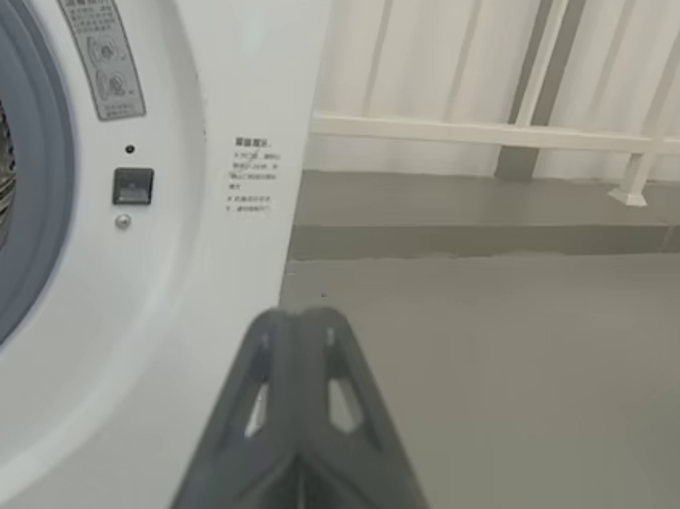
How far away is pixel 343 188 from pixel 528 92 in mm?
383

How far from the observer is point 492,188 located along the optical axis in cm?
162.4

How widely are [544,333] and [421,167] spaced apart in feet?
1.606

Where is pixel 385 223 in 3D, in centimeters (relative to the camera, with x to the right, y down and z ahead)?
(7.8, -5.2, 139.9)

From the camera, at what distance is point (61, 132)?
0.395m

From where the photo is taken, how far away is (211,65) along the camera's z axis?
0.400m

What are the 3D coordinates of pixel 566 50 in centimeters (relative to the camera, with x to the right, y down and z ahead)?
(40.9, -36.7, 142.9)

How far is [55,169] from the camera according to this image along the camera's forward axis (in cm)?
40.5

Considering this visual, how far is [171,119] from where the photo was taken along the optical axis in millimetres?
415

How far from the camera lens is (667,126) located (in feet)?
5.035

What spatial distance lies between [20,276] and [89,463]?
13.0 centimetres

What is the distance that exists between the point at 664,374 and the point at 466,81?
59.9 centimetres

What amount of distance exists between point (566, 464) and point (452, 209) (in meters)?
0.612

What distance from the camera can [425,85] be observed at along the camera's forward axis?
1.431 metres

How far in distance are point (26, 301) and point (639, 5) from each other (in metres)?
1.291

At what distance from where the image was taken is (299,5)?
40.6cm

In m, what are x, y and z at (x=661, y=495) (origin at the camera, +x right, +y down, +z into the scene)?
(0.378, 0.284, 0.974)

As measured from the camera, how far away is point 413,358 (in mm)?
1128
